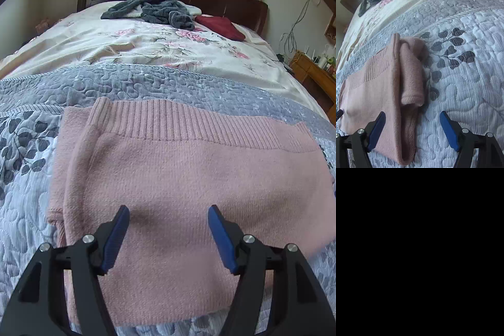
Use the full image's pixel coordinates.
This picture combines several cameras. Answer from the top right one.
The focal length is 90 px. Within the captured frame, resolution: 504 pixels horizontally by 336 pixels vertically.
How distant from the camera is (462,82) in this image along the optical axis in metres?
0.118

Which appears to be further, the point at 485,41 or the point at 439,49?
the point at 439,49

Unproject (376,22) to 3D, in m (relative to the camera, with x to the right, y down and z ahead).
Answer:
(-0.241, -0.365, 0.413)

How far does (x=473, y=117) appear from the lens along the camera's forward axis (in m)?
0.097

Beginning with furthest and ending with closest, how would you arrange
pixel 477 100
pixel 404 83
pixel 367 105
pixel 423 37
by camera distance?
pixel 367 105 → pixel 423 37 → pixel 404 83 → pixel 477 100

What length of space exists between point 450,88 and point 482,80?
0.154ft

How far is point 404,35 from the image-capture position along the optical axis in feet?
0.771

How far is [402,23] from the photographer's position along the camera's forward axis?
0.840 ft

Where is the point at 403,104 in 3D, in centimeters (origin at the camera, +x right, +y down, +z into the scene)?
(-2.5, 3.0, 13.8)

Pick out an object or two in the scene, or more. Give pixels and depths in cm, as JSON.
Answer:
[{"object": "folded sleeve", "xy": [413, 76], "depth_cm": 14.1}]

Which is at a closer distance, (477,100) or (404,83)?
(477,100)

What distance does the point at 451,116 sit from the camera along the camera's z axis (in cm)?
11.4

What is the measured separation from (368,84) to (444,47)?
0.214 meters

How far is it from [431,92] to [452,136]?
0.079 meters

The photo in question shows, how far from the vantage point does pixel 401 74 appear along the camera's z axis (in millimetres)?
152

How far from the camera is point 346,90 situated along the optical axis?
33.8cm

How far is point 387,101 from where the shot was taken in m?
0.171

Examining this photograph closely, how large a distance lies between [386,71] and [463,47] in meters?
0.148
